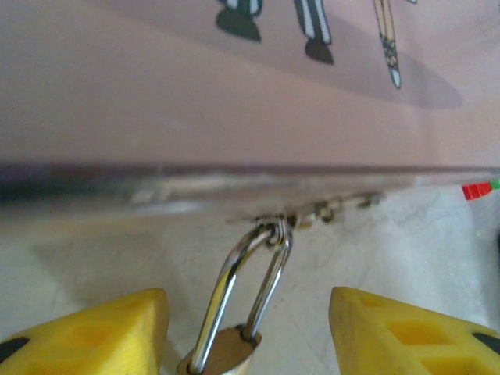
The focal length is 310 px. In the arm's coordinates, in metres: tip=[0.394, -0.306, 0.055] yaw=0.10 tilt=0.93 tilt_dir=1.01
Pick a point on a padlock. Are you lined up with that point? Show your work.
Padlock: at (224, 354)
Spot straight below the gripper: (194, 296)
Error right in the picture ≈ -0.005 m, after correcting for the viewing angle (in raw pixels, the point is right of the landing spot)
Error up in the picture ≈ -0.014 m
Picture right, in the arm's axes = (cos(yaw), sin(yaw)) = (cos(0.10), sin(0.10)) = (0.995, 0.100)
Picture up, in the arm's axes = (-sin(yaw), cos(yaw)) = (-0.100, 0.995)
Move = error right × picture right + error up × picture up = -0.005 × (0.995, 0.100) + (-0.014) × (-0.100, 0.995) = (-0.004, -0.014) m
Target = tip + move = (0.394, -0.306) + (-0.004, -0.014) = (0.390, -0.320) m
Length of the move = √((-0.004)² + (-0.014)²) = 0.015 m
Lined up (within 0.02 m)? 0.015 < 0.02, so yes
